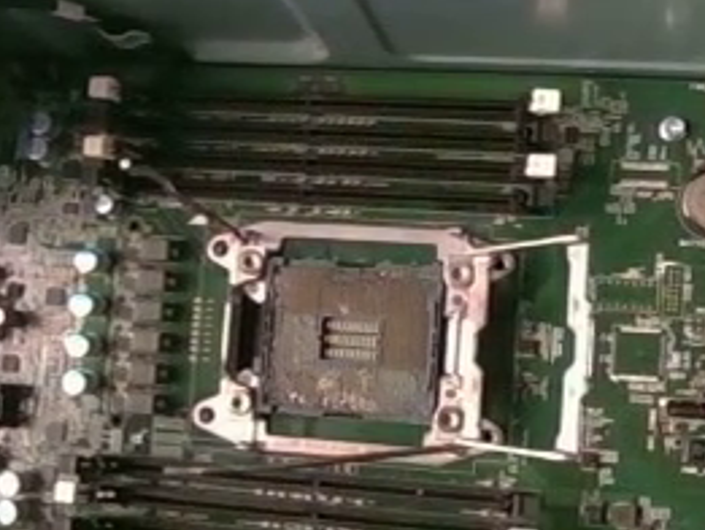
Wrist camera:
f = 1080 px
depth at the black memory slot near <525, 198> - 33 cm
